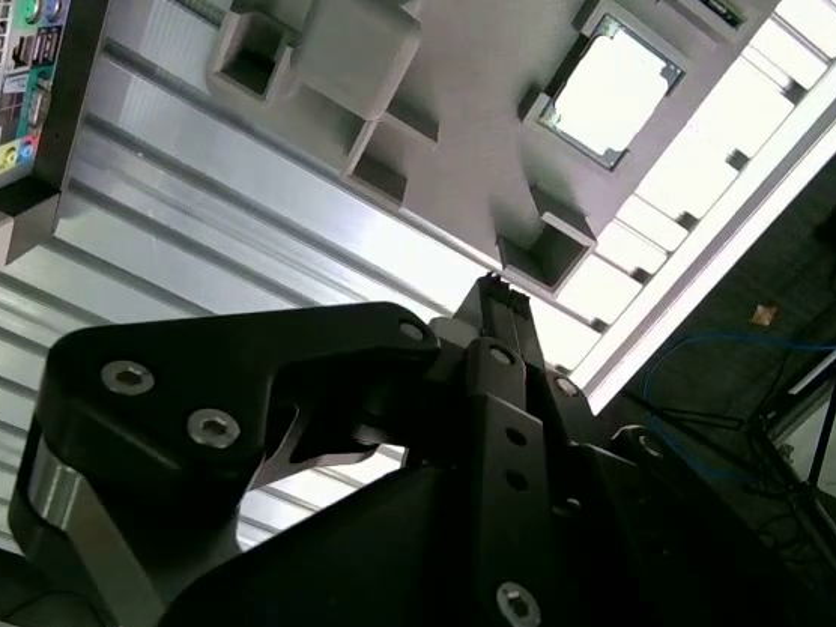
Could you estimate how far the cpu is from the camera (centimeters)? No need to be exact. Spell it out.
Twenty-eight centimetres
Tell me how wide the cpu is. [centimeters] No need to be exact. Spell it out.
Five centimetres
